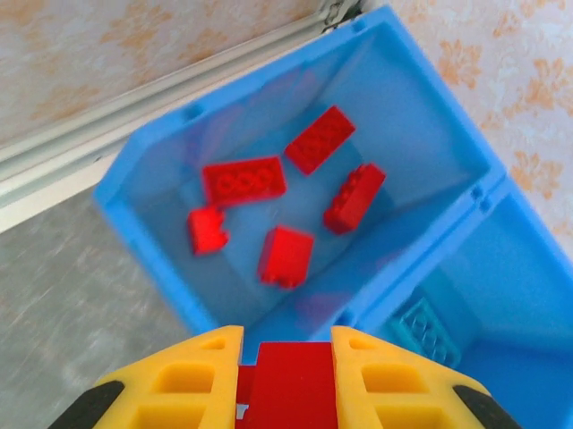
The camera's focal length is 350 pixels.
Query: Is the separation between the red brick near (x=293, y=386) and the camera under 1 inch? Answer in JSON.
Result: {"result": false}
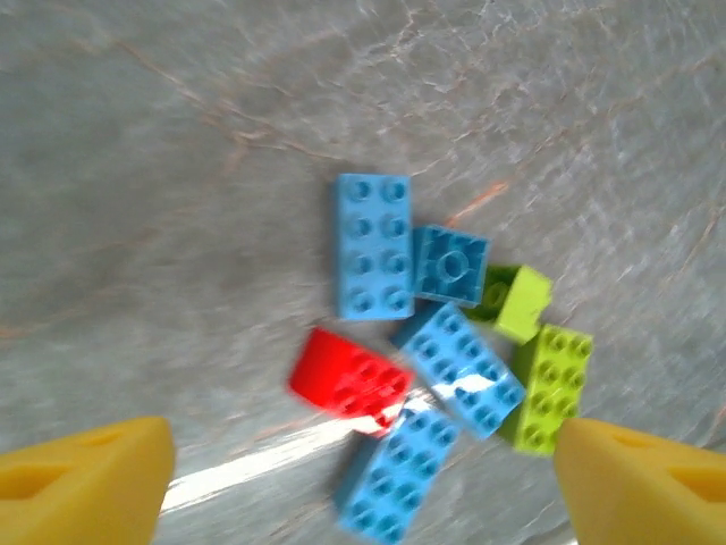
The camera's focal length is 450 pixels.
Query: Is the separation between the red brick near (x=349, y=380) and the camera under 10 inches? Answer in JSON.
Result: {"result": true}
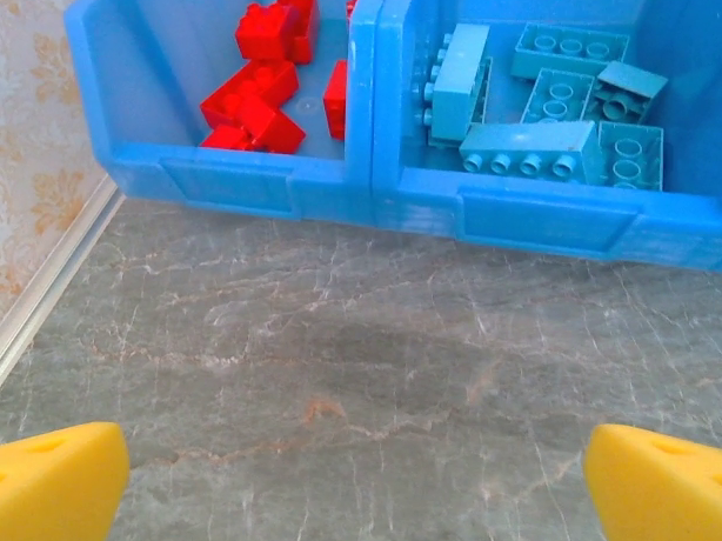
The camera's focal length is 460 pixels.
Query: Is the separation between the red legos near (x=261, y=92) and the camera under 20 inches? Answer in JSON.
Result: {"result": true}
